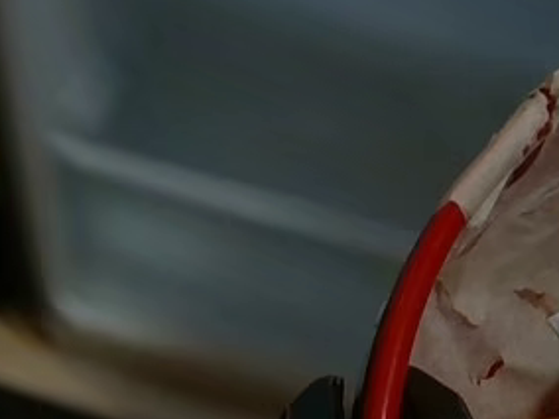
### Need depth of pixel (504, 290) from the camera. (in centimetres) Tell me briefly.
Approximately 12.7cm.

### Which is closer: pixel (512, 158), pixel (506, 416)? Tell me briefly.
Looks like pixel (512, 158).

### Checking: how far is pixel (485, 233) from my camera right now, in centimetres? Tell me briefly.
Around 11.3cm.

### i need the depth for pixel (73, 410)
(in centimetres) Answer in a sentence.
The camera is 75.0cm from pixel (73, 410).

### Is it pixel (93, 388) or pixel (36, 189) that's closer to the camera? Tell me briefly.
Should be pixel (36, 189).

